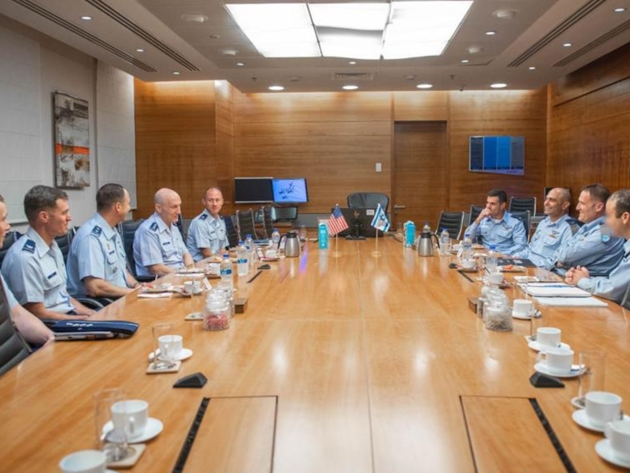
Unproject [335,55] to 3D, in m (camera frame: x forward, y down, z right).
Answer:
(7.46, -2.23, 0.25)

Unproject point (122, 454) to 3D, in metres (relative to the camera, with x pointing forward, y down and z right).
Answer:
(1.35, 0.48, -0.43)

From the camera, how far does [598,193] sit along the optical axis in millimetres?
4510

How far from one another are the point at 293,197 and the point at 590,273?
20.7 feet

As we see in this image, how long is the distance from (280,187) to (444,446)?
8.95 m

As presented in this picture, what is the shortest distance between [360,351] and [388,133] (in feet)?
27.4

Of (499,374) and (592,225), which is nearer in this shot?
(499,374)

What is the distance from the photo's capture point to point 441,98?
10171 millimetres

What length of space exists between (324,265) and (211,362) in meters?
2.54

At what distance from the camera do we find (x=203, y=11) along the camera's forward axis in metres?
5.70

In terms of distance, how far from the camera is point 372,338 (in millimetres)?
2356

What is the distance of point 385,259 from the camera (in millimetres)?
4821

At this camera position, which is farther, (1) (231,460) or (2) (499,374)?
(2) (499,374)

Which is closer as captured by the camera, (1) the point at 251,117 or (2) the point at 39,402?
(2) the point at 39,402

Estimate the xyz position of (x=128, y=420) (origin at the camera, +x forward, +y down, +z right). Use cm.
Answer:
(142, 43, -43)

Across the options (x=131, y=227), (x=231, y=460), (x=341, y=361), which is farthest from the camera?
(x=131, y=227)

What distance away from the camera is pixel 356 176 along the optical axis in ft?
33.8

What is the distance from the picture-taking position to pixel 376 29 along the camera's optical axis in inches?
249

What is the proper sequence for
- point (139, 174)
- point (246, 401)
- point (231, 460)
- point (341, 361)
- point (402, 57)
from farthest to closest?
1. point (139, 174)
2. point (402, 57)
3. point (341, 361)
4. point (246, 401)
5. point (231, 460)

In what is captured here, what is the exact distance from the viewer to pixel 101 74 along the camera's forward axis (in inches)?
325

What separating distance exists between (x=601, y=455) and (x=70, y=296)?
10.8ft

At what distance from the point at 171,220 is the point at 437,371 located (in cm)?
365

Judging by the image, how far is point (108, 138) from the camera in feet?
28.1
